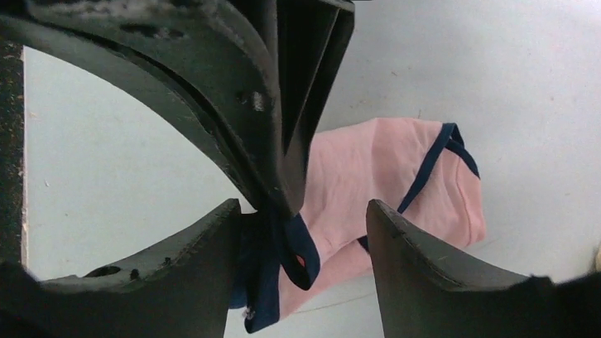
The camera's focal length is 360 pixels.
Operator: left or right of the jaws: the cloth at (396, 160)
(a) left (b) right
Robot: b
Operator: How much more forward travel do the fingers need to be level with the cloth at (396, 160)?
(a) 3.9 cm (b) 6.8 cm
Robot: b
